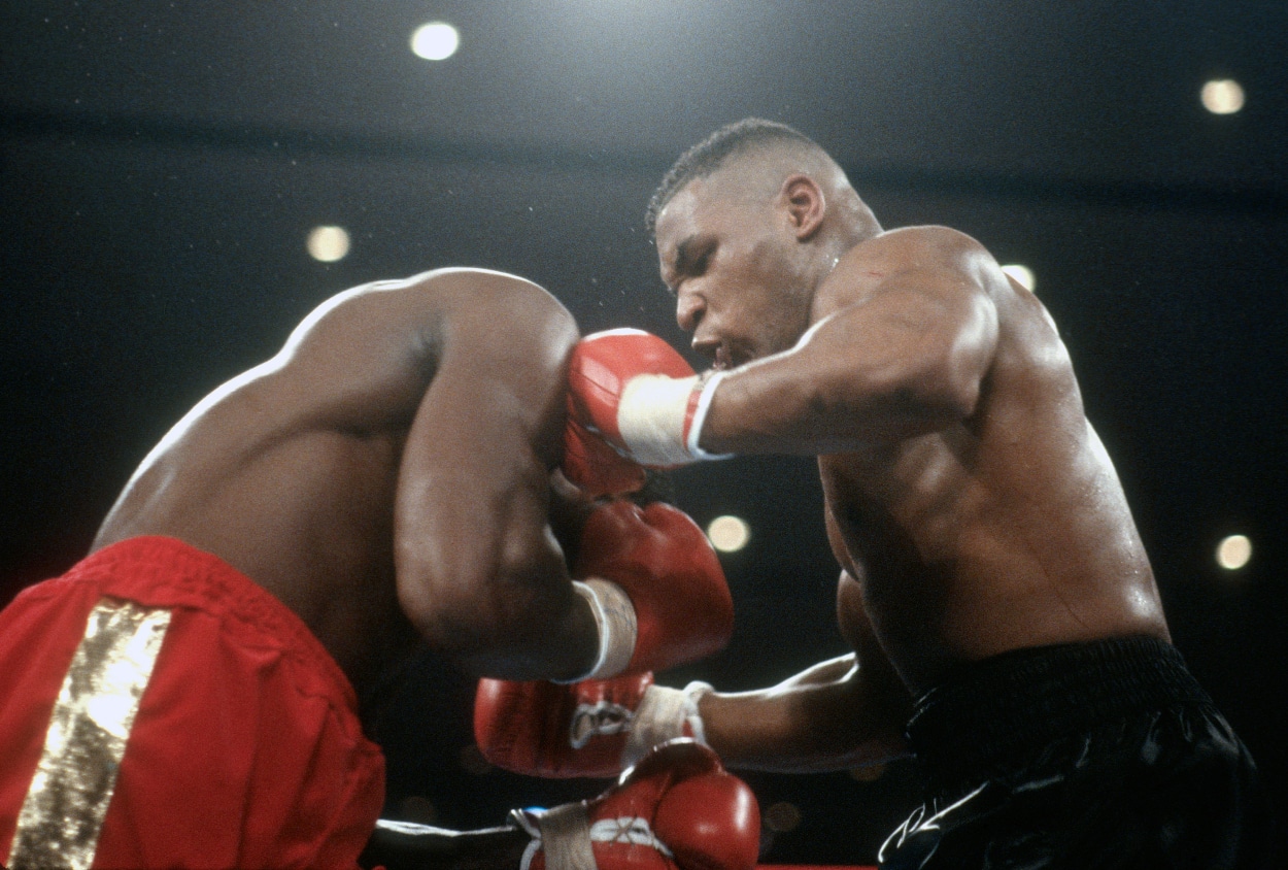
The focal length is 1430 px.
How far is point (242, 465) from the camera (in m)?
1.332
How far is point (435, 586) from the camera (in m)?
1.301
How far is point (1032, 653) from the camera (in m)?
1.402
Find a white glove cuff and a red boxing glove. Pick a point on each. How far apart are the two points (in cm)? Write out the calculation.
White glove cuff: pixel (608, 628), depth ≈ 147.1 cm
Red boxing glove: pixel (580, 724), depth ≈ 168.5 cm
Difference across the image ≈ 14.6 cm
Depth difference = 168.5 - 147.1 = 21.4 cm
Distance = sqrt(difference across the image^2 + depth difference^2) = sqrt(14.6^2 + 21.4^2) = 25.9 cm
